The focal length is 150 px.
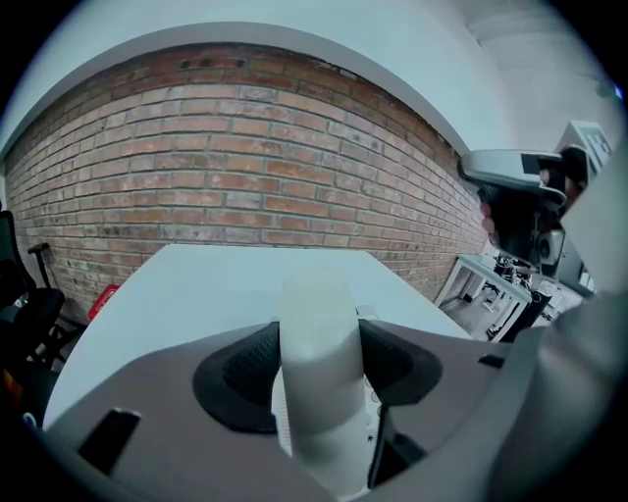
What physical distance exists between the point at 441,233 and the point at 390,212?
57.6cm

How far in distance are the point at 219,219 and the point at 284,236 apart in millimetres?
229

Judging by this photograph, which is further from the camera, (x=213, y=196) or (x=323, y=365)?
(x=213, y=196)

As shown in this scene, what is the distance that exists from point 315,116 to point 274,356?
0.590m

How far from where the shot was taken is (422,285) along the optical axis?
1044 millimetres

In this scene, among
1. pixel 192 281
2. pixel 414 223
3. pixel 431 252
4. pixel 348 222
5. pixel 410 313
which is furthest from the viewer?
pixel 431 252

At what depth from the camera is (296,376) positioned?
69 millimetres

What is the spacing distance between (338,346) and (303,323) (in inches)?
0.93

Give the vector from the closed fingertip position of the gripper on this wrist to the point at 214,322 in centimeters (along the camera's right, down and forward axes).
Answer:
(-19.1, 7.8, 11.1)

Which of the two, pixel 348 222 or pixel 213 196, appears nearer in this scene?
pixel 213 196

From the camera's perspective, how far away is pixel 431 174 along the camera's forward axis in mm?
623

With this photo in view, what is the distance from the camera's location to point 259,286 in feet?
1.095

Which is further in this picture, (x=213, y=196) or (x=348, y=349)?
(x=213, y=196)

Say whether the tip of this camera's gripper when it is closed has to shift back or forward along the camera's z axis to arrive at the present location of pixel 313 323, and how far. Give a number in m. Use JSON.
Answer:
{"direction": "back", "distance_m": 0.032}

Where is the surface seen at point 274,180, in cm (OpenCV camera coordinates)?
(-13.3, -22.0, 43.9)

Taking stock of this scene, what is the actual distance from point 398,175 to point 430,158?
265mm

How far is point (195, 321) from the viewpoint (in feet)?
0.689

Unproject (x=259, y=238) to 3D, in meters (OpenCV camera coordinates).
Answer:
(-0.198, -0.038, 0.501)

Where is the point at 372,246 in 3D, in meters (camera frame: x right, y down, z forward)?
(0.270, -0.014, 0.682)

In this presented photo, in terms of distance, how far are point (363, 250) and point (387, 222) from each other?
17.6 centimetres

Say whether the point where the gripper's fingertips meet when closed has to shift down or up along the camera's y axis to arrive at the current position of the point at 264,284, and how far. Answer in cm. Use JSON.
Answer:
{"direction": "down", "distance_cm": 3.3}

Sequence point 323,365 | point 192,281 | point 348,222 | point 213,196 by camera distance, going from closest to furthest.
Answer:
point 323,365 → point 192,281 → point 213,196 → point 348,222

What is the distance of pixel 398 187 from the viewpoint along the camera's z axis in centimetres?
59.5

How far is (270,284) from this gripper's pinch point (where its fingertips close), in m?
0.268

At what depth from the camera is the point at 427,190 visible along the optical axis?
658mm

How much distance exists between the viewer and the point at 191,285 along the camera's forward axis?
0.918 feet

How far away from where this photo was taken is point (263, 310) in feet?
0.899
